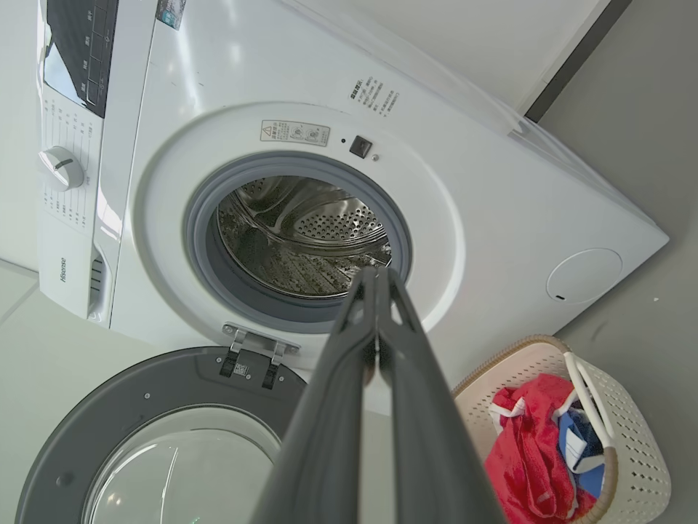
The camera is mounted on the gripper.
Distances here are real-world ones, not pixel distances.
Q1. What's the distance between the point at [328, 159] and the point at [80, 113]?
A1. My estimate is 12 in.

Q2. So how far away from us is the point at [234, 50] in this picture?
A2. Roughly 14 in.

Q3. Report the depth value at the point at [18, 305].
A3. About 47 in.

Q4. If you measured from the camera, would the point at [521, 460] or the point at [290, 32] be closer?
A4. the point at [290, 32]

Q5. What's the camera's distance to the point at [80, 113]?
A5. Approximately 17 in.

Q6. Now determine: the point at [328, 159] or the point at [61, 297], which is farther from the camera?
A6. The farther one is the point at [61, 297].

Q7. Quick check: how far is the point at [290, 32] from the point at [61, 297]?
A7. Roughly 23 in.

